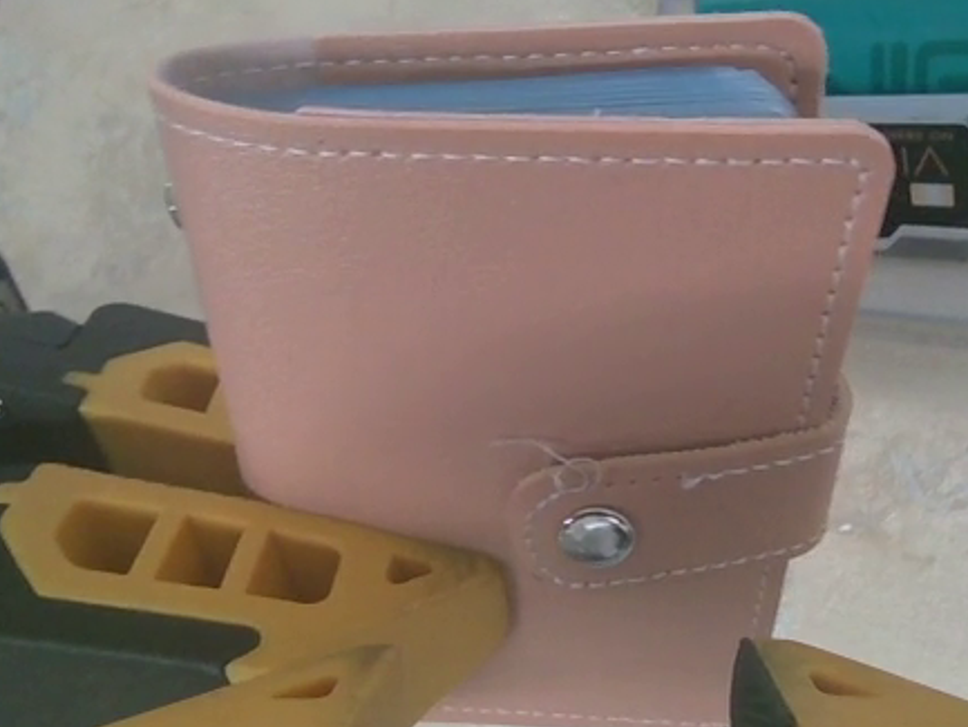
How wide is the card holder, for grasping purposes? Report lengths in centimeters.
About 7.6 centimetres.
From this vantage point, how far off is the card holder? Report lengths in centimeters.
About 9.6 centimetres.
